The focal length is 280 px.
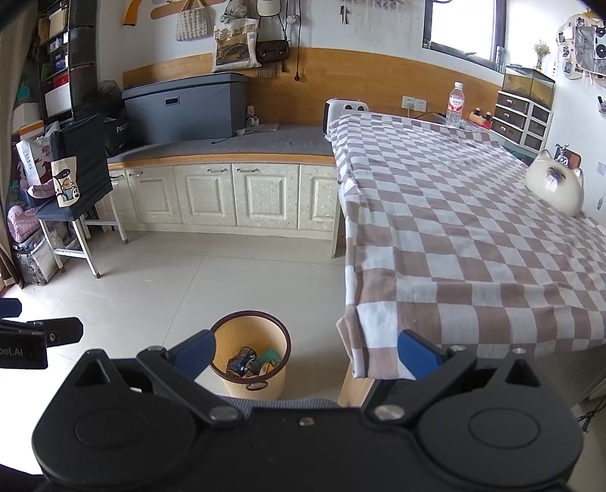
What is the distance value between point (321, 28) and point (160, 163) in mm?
1265

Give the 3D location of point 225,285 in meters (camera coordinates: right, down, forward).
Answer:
(-0.393, 0.106, 1.280)

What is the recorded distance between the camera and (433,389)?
0.065 meters

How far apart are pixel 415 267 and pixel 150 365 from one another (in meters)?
0.244

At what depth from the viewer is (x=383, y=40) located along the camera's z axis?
1.311m

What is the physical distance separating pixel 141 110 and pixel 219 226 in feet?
2.947

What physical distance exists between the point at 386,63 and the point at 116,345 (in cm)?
212.6

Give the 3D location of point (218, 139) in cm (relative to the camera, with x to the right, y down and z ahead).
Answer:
(-50.4, -68.7, 140.6)

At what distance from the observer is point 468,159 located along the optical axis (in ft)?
2.058

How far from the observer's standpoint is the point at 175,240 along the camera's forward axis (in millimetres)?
1552

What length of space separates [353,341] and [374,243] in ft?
0.369

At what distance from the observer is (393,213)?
0.348 metres

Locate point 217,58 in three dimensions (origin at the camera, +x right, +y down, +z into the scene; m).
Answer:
(-0.566, -1.270, 1.340)

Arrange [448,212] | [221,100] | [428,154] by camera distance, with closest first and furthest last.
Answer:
[448,212] → [428,154] → [221,100]

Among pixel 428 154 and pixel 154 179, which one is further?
pixel 154 179

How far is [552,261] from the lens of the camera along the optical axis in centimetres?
28.8

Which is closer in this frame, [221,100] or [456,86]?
[456,86]

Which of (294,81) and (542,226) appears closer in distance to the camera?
(542,226)

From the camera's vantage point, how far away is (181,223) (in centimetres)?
157.1

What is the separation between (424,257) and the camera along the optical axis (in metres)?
0.275

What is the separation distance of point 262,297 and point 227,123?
965mm

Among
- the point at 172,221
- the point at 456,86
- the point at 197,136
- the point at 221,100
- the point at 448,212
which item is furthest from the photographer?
the point at 172,221

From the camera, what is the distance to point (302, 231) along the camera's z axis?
61.62 inches
